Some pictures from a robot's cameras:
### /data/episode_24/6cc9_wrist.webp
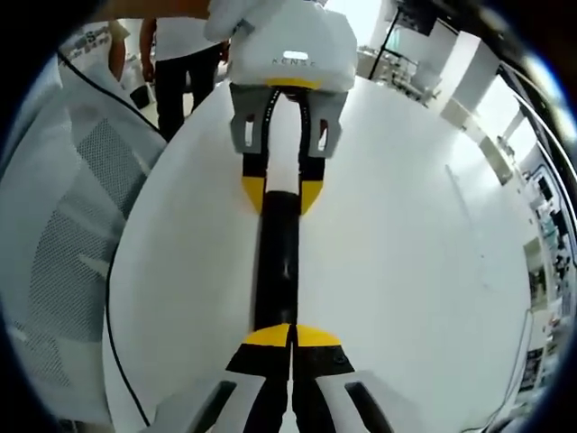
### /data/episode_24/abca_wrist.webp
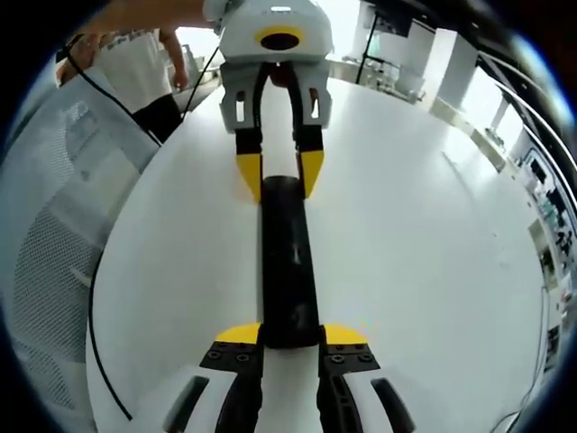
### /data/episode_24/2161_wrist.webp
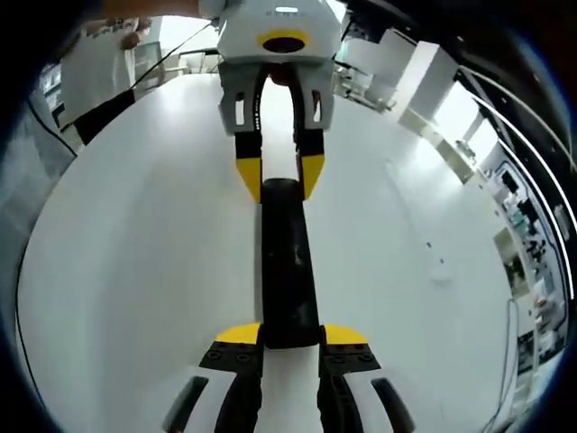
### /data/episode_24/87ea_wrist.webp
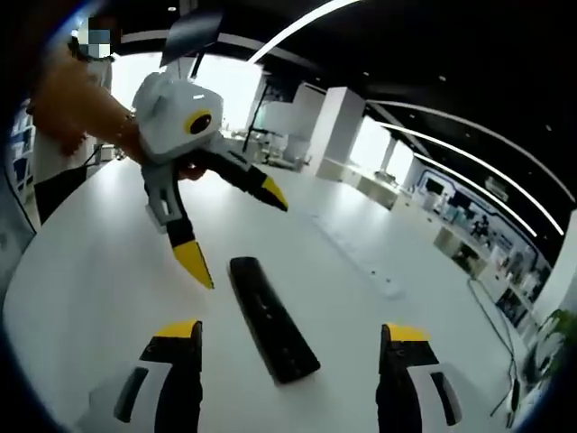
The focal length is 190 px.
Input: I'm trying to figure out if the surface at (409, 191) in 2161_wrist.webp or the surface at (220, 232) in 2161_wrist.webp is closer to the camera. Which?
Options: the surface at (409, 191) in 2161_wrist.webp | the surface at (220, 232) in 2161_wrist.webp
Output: the surface at (220, 232) in 2161_wrist.webp
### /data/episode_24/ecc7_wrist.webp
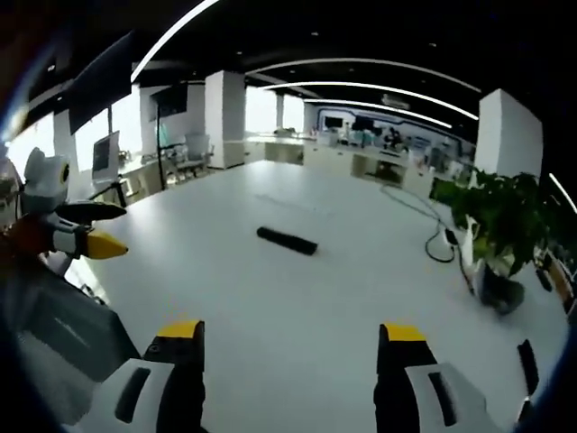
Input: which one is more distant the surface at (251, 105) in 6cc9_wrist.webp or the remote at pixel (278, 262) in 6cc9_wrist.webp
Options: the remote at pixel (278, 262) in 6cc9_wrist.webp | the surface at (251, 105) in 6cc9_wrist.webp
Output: the remote at pixel (278, 262) in 6cc9_wrist.webp
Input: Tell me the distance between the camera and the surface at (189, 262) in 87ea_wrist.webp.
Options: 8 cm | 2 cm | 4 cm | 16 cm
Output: 16 cm
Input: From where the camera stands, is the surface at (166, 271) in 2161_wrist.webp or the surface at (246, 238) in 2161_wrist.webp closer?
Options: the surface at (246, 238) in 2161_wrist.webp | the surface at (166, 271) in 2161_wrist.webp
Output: the surface at (166, 271) in 2161_wrist.webp
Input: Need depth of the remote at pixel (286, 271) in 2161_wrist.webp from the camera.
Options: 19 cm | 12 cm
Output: 12 cm
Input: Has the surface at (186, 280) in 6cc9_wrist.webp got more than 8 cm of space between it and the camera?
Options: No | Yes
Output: Yes
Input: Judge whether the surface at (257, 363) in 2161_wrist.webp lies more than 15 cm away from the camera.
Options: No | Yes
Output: No
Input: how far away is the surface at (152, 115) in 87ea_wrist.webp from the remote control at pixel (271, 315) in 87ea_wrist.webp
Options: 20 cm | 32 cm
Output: 20 cm
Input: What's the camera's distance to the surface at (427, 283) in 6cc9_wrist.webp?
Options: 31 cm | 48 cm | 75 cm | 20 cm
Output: 20 cm
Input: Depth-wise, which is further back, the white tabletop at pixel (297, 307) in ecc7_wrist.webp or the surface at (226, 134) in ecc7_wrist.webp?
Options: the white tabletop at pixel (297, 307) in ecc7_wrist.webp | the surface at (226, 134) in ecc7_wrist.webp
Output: the surface at (226, 134) in ecc7_wrist.webp
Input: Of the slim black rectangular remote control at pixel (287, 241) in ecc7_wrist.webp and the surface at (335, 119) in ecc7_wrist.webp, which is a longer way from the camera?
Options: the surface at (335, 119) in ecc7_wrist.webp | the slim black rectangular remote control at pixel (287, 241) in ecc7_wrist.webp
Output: the surface at (335, 119) in ecc7_wrist.webp
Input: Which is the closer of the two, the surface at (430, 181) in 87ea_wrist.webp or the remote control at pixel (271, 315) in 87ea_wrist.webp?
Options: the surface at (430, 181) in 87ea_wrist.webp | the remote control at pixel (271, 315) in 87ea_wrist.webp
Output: the remote control at pixel (271, 315) in 87ea_wrist.webp
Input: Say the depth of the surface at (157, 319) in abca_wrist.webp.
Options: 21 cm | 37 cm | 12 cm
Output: 12 cm
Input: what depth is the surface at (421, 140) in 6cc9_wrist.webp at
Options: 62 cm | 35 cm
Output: 35 cm
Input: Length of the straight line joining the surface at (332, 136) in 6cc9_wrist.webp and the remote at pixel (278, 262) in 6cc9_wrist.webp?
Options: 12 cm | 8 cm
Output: 12 cm
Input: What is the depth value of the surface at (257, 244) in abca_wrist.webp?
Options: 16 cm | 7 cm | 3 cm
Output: 16 cm
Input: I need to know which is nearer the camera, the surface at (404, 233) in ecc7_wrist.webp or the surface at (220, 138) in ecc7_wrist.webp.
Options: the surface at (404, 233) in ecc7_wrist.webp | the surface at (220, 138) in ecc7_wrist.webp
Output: the surface at (404, 233) in ecc7_wrist.webp
